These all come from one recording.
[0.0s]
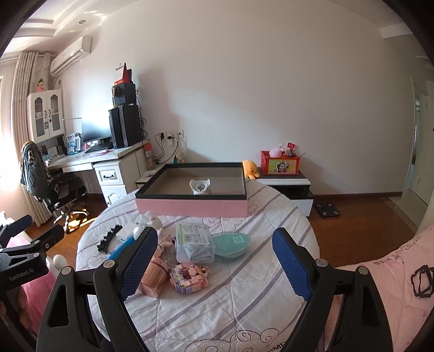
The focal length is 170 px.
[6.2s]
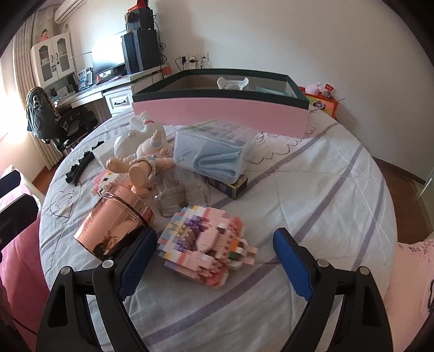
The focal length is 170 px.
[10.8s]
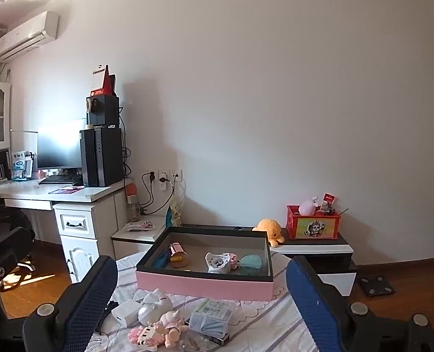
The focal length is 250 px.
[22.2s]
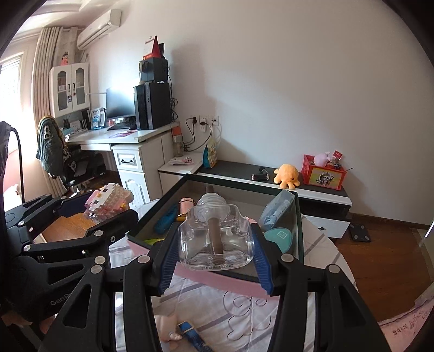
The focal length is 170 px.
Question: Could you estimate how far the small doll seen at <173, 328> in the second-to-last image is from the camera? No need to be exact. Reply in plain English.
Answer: Maybe 0.3 m.

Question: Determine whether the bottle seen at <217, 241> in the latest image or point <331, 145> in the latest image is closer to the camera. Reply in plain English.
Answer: The bottle seen at <217, 241> in the latest image is closest.

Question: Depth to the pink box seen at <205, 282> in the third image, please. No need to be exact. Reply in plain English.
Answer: Roughly 0.4 m from the viewpoint.

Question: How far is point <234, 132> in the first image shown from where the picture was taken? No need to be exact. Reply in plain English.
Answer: I'd say 1.5 m.

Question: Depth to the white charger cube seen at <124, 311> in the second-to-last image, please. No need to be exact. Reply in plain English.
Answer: It's 0.4 m away.

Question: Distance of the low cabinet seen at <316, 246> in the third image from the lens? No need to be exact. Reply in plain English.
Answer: 1.3 m.

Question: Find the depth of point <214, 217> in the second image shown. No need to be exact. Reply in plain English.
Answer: Close to 0.1 m.

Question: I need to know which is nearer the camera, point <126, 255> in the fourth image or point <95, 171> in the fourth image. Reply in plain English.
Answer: It's point <126, 255> in the fourth image.

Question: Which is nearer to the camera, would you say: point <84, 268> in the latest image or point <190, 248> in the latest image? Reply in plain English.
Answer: The closer one is point <84, 268> in the latest image.

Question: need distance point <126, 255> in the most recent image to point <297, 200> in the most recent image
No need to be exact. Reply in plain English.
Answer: Roughly 0.4 m.

